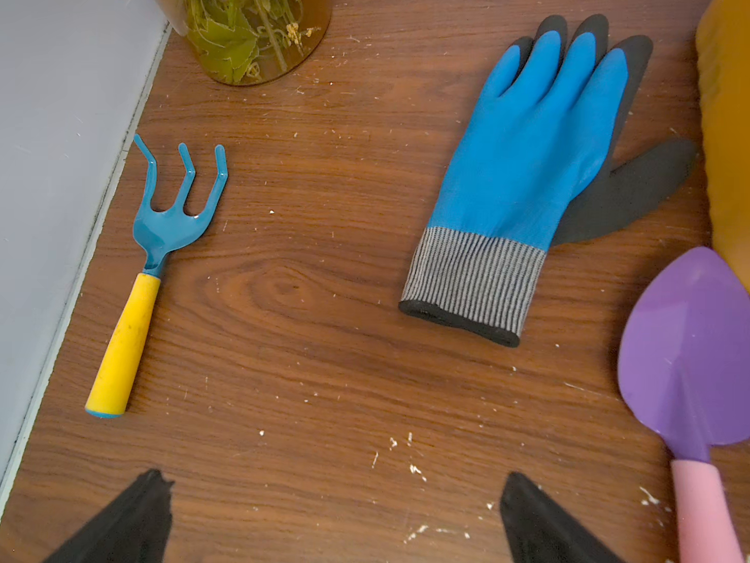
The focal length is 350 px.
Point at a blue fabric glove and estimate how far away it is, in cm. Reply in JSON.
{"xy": [532, 152], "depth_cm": 24.0}
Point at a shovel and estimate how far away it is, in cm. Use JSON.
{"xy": [694, 369], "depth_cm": 19.7}
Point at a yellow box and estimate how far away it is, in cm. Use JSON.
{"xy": [735, 38], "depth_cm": 20.7}
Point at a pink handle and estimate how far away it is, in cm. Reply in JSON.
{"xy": [707, 536], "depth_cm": 16.6}
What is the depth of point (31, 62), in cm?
29.3
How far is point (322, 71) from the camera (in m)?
0.324
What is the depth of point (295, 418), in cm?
24.1
